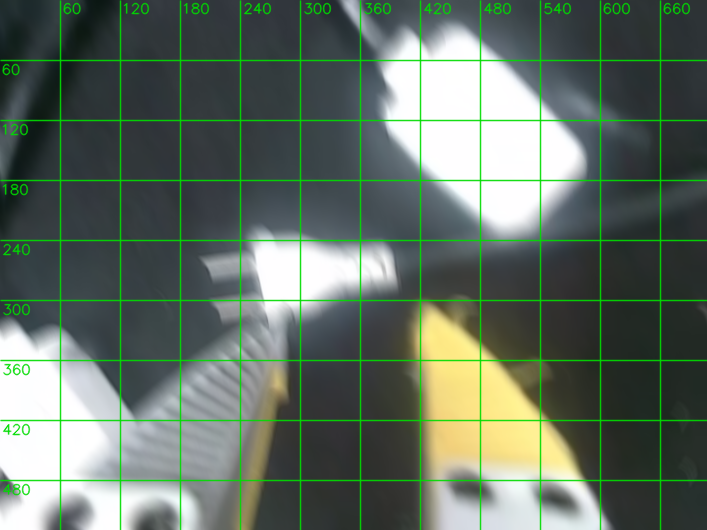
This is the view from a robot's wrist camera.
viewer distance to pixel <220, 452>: 3.3 inches
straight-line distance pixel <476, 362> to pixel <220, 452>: 2.2 inches
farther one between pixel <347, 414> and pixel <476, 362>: pixel <347, 414>
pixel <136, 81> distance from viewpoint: 5.1 inches
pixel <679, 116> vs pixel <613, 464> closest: pixel <679, 116>
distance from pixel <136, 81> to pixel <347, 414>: 4.4 inches
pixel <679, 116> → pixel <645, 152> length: 0.5 inches
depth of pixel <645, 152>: 5.8 inches
